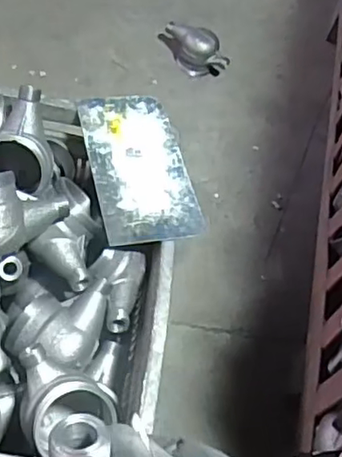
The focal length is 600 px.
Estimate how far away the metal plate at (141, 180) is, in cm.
78.1
